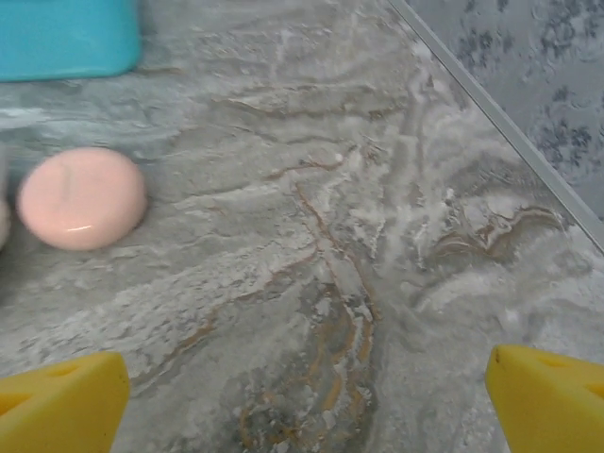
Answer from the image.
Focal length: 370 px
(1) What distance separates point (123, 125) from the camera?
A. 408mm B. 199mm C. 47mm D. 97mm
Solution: B
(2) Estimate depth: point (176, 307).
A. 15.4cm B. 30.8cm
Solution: A
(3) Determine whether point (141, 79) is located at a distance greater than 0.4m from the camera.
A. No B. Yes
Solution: A
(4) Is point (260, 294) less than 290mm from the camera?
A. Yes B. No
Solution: A
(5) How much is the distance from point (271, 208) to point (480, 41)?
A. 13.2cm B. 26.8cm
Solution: B
